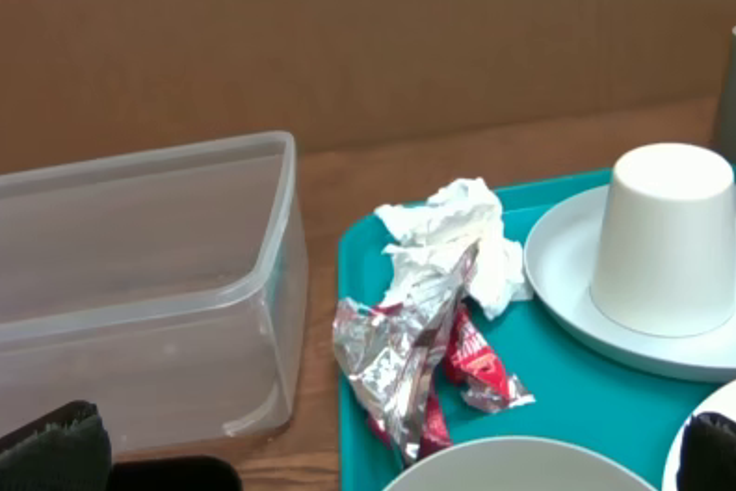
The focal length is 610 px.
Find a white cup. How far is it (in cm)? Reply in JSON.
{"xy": [664, 276], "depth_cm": 30.5}
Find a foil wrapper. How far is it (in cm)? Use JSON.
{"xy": [391, 339], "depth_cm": 29.2}
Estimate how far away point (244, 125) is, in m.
0.622
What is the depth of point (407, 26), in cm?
57.0
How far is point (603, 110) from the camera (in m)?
0.609
